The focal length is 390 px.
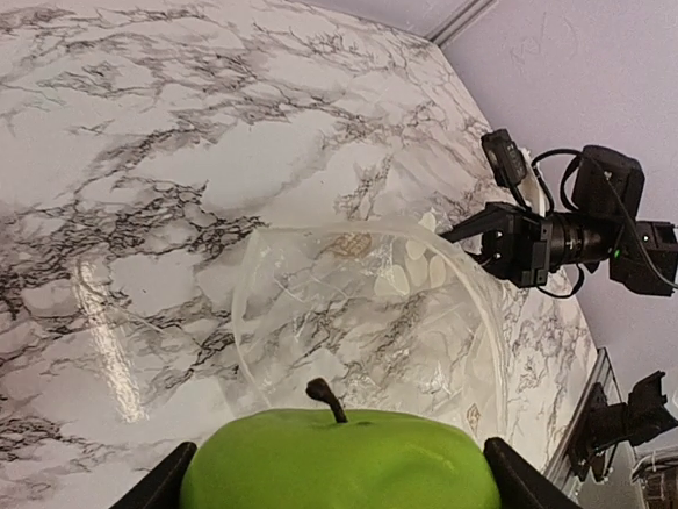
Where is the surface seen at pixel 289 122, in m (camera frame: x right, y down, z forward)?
(-0.047, -0.126, 0.359)

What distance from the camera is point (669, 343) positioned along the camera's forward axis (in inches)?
21.52

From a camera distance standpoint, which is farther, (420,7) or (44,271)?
(420,7)

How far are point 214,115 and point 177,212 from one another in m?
0.104

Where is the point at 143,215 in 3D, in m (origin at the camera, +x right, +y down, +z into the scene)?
(-0.131, -0.026, 0.240)

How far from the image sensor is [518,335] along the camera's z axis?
0.454 metres

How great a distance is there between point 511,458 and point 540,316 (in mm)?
507

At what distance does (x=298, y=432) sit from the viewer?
0.078 meters

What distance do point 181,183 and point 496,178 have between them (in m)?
0.286

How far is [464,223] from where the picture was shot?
1.211 ft

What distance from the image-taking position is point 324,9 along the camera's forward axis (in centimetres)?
50.5

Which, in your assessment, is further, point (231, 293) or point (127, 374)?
point (231, 293)

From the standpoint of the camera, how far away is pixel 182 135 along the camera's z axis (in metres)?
0.283

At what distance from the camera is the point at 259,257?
0.283 meters

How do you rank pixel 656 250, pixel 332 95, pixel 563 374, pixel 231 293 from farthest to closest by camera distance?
pixel 563 374
pixel 332 95
pixel 656 250
pixel 231 293

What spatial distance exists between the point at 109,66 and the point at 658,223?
0.558 meters

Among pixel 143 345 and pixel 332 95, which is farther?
pixel 332 95

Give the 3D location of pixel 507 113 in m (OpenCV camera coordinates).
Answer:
(0.334, -0.280, 0.693)

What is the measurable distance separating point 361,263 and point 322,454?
273 millimetres

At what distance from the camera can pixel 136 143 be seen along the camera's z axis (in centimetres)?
25.6

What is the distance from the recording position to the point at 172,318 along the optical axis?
0.227m

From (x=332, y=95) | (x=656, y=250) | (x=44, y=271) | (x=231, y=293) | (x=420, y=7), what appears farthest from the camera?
(x=420, y=7)

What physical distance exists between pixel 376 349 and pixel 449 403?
0.098 metres
